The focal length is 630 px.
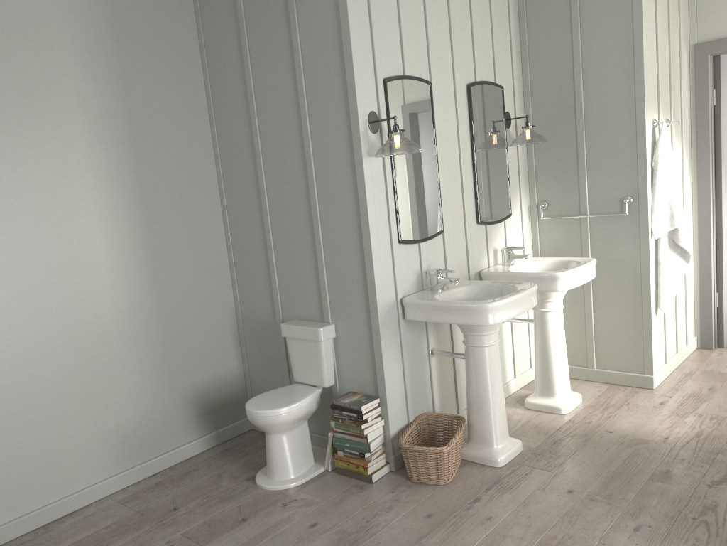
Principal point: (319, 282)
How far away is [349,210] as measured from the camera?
3.20 m

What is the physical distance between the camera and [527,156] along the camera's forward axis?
4313mm

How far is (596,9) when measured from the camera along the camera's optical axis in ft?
12.6

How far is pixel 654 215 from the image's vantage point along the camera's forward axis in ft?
12.7

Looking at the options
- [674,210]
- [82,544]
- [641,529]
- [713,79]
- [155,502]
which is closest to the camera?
[641,529]

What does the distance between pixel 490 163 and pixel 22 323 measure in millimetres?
2829

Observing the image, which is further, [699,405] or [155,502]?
[699,405]

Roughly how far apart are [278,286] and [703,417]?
2525 millimetres

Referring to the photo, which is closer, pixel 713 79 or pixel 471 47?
pixel 471 47

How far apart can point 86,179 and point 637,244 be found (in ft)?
10.8

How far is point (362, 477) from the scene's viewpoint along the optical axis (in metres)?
3.25

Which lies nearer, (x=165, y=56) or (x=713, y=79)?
(x=165, y=56)

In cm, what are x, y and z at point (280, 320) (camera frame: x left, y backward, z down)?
(23, -372, 23)

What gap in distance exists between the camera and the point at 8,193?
3.01 metres

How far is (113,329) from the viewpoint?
3.42 metres

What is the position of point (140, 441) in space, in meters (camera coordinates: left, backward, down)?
(1.01, -3.56, 0.90)

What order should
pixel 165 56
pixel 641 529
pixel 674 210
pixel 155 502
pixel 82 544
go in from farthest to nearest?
pixel 674 210, pixel 165 56, pixel 155 502, pixel 82 544, pixel 641 529

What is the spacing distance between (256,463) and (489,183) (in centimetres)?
221

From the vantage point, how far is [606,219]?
13.3ft

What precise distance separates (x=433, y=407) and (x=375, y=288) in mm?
870

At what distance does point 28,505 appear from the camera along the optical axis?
312 centimetres

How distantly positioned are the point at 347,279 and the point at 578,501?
151 centimetres

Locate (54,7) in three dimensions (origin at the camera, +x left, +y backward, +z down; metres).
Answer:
(1.33, -3.14, -1.38)
